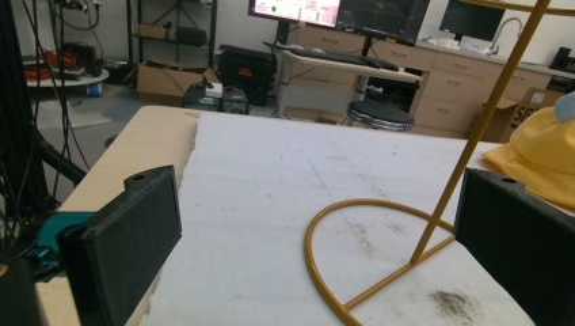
The surface at (465, 124) lies at a distance from the surface at (278, 29) of about 2.33 m.
The distance between the camera and the surface at (313, 79) comes out to 2.25 m.
Measured from the camera, the surface at (465, 124) is 3.02 m away.
From the camera's viewpoint, the farther of the surface at (278, 29) and the surface at (299, 257) is the surface at (278, 29).
Between the surface at (465, 88) and the surface at (238, 264), the one closer to the camera is the surface at (238, 264).
A string stretched from the surface at (313, 79) to the surface at (147, 63) would measure 1.35 m.
